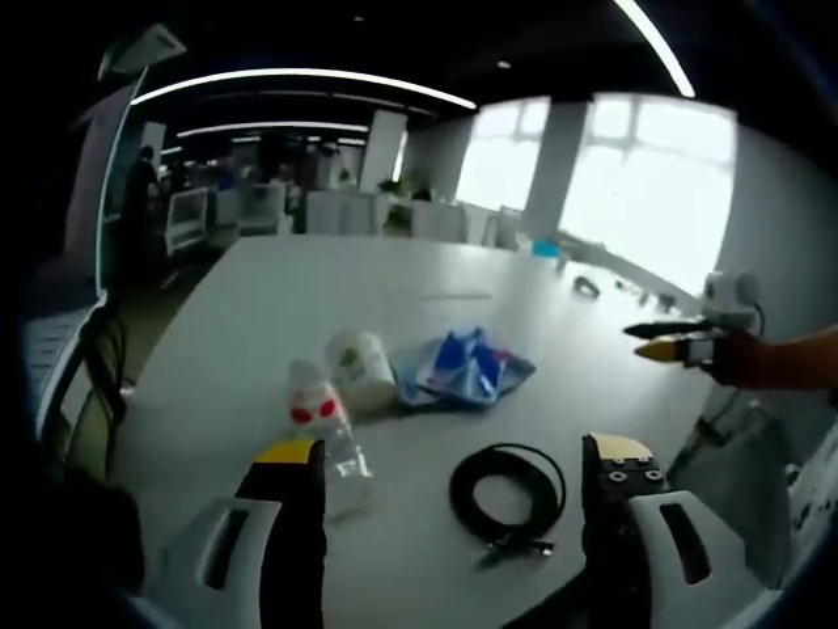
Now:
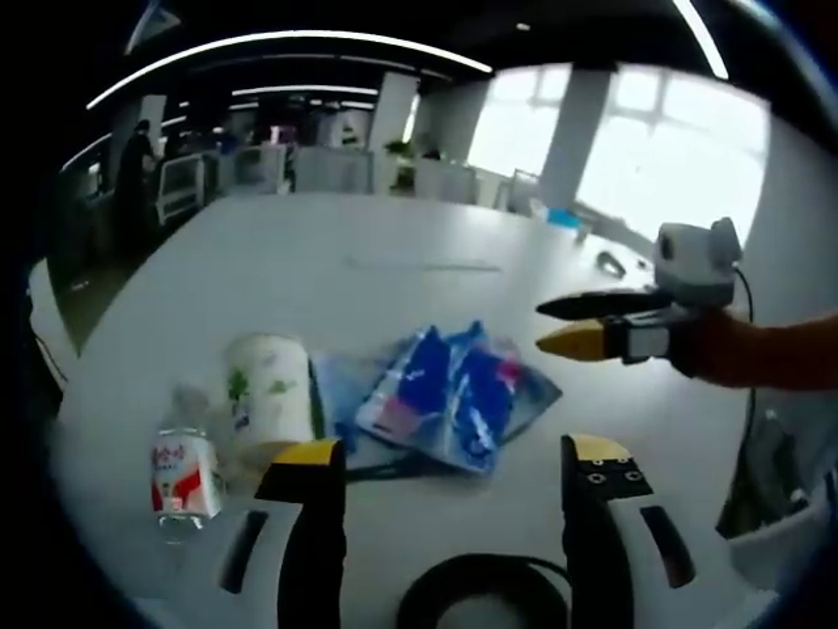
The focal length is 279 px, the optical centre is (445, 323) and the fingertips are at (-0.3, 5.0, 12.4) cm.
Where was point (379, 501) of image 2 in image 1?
[430, 424]
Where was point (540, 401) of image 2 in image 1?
[522, 373]
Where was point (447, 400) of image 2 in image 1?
[465, 371]
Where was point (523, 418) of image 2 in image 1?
[511, 383]
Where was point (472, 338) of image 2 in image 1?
[476, 337]
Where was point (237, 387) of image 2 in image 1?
[349, 357]
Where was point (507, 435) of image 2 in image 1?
[502, 391]
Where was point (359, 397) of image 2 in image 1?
[412, 370]
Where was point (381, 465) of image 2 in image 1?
[431, 403]
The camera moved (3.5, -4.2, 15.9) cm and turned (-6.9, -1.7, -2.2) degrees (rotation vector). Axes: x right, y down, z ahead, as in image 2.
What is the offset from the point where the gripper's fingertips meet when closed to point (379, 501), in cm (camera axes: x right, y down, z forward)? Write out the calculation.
Match in image 1: (430, 424)
Lens distortion: too large to triangulate
Depth by eye ≈ 15.5 cm
Right of the camera ≈ -4.4 cm
Down from the camera ≈ 11.9 cm
From the fingertips = (right, down, depth) − fingertips = (-4.4, 11.9, 15.5) − (-0.3, 5.0, 12.4) = (-4.1, 6.9, 3.1) cm
Between the fingers? no
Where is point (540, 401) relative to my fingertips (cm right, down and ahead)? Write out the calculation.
Match in image 1: (522, 373)
Lens distortion: small
Corrected for the turn = (522, 373) rotated by (6.9, 1.7, 2.2) degrees = (528, 342)
Shift in y = 342 − 401 = -59 px
Pixels from centre = 342 − 323 = 19 px
Depth = (focal length × move down − pixels from centre × move ahead) / shift = (279 × (-4.2) − 19 × 15.9) / (-59) = (-1171.8 − 302.1) / (-59) = -1473.9 / (-59) = 25.0 cm
Right of the camera ≈ 9.1 cm
Down from the camera ≈ 7.5 cm
From the fingertips = (right, down, depth) − fingertips = (9.1, 7.5, 25.0) − (-0.3, 5.0, 12.4) = (9.4, 2.5, 12.6) cm
Between the fingers? no
